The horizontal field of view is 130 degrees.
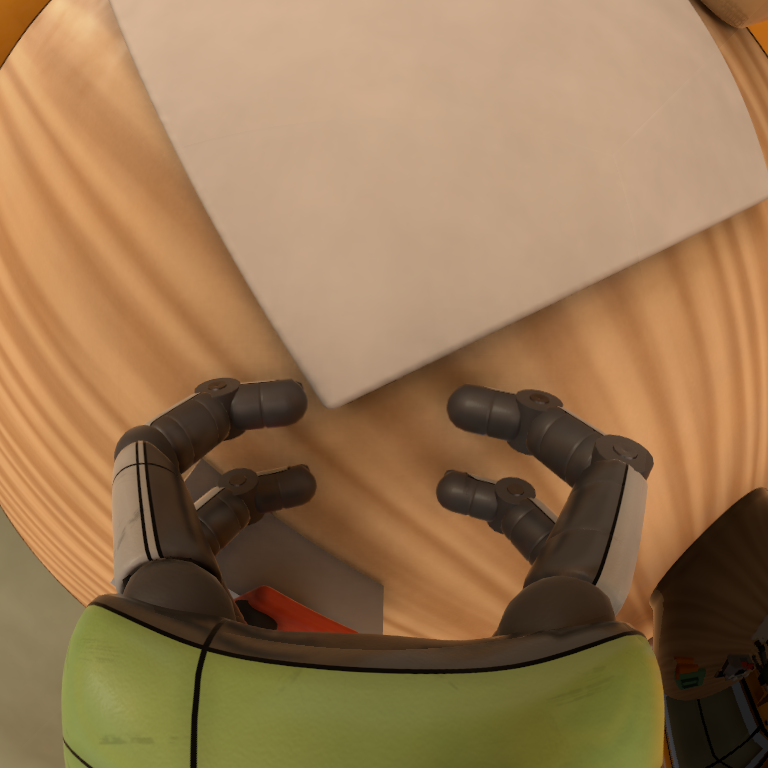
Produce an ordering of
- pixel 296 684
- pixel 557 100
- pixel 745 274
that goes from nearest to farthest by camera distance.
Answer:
pixel 296 684 → pixel 557 100 → pixel 745 274

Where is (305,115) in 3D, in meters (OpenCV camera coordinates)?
(-0.024, -0.082, 0.079)

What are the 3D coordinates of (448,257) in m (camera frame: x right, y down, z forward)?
(0.020, -0.039, 0.097)

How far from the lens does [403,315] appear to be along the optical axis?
105 millimetres

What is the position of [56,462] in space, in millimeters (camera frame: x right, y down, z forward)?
(-239, 57, 160)

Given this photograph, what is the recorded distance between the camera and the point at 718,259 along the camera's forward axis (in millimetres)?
103

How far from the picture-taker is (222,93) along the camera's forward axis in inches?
2.90

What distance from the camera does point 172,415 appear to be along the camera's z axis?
0.081 metres

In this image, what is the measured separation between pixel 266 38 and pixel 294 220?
72 mm

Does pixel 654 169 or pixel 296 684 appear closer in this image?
pixel 296 684

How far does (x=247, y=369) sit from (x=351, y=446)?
0.055 m

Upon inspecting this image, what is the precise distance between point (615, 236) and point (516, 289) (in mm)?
45

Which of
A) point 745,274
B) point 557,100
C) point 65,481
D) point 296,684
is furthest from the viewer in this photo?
point 65,481

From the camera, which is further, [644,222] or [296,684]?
[644,222]

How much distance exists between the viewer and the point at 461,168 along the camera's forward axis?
0.086 m

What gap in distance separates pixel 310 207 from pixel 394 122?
37 millimetres

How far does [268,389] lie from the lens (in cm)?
10.3

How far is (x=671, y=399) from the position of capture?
5.26 inches

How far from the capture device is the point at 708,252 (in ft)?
0.337

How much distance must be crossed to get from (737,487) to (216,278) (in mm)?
394

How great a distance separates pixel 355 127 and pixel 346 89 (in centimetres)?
1.5

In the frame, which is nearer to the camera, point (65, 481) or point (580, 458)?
point (580, 458)

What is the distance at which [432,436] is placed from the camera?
0.464ft
